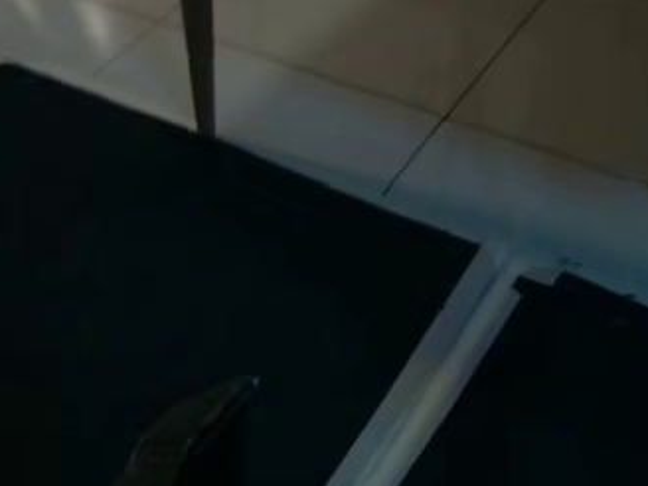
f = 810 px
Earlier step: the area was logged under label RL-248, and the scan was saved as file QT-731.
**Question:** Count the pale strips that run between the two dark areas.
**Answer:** There is one pale strip between the two dark areas.

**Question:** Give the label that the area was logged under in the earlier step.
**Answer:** The area was logged under label RL-248.

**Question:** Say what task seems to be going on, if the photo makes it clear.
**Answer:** The task isn't clear from this dim view of dark panels and a pale tiled surface.

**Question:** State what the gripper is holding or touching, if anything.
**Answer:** Nothing that can be seen

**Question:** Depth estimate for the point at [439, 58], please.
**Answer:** Approx. 86.8 centimeters.

